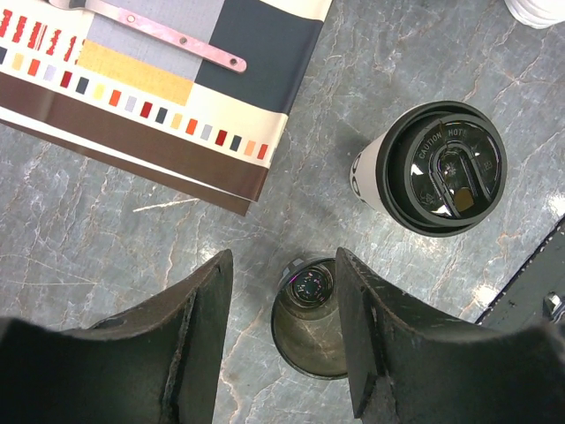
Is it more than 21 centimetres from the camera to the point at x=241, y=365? yes
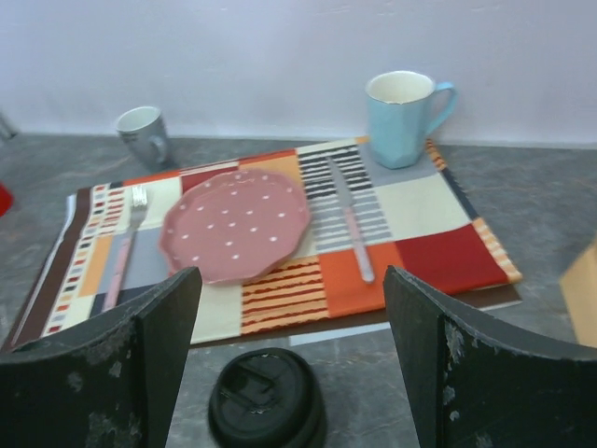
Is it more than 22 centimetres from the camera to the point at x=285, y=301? yes
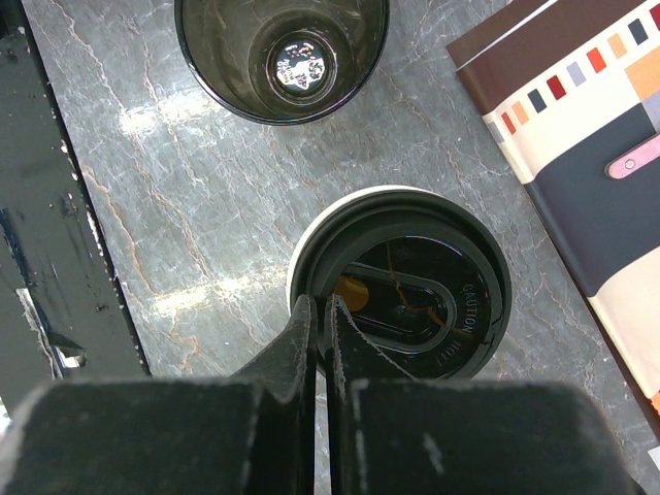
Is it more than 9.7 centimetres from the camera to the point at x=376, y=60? yes
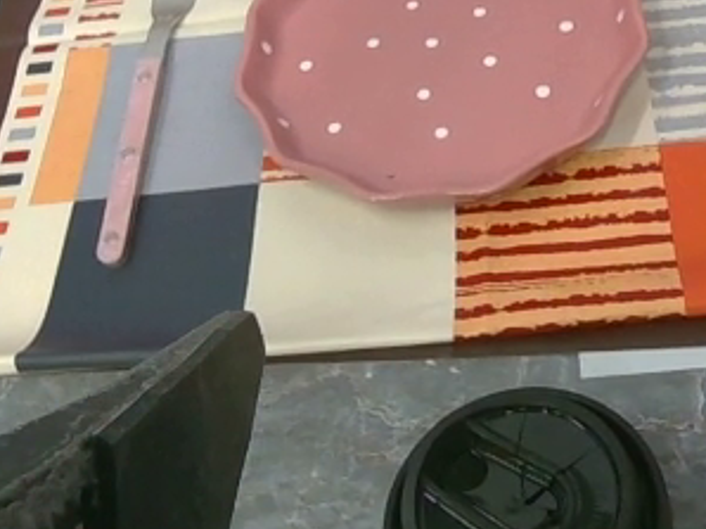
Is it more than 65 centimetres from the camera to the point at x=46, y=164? no
